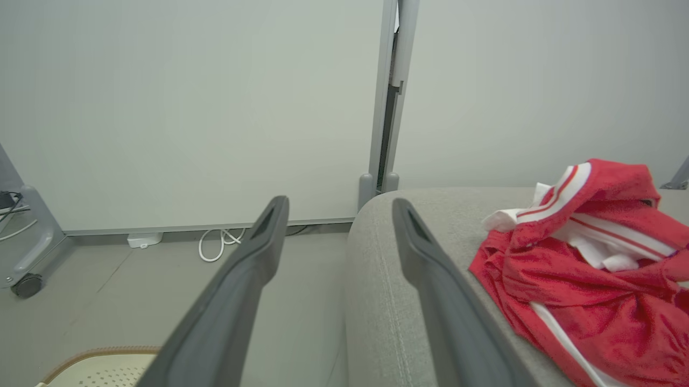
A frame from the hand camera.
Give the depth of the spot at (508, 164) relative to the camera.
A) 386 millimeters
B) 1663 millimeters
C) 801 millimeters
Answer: C
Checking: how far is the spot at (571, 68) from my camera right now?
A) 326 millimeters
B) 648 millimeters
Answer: B
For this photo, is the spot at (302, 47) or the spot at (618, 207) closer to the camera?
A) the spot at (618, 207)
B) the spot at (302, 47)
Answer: A
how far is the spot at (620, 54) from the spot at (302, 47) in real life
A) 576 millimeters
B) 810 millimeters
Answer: B
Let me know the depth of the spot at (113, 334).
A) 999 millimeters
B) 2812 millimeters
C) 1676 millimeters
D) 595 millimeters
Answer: D
